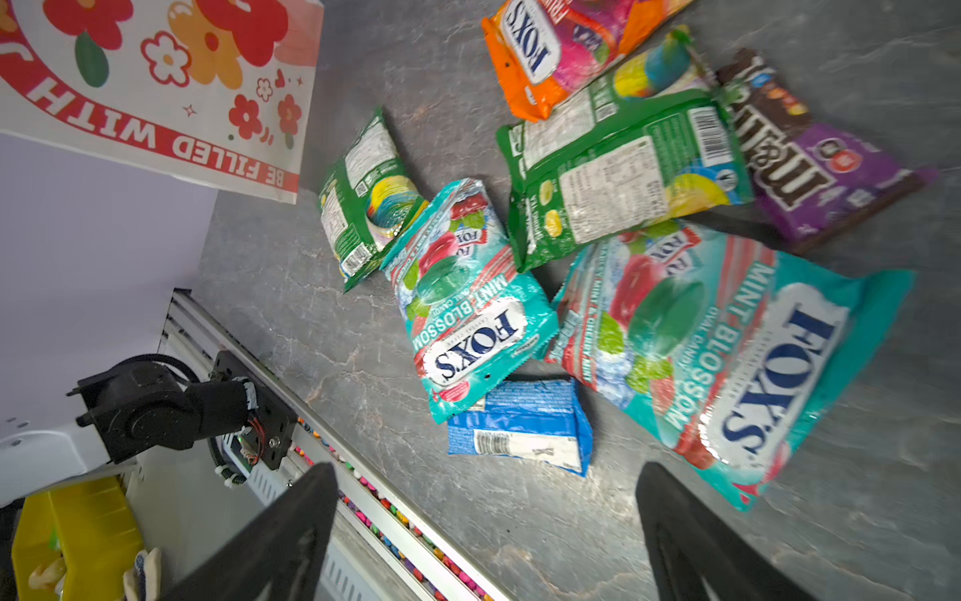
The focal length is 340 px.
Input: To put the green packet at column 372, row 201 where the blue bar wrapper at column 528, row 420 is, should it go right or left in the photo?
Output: right
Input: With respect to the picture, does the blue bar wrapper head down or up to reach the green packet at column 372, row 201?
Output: up
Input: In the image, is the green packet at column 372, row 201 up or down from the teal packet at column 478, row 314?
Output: up
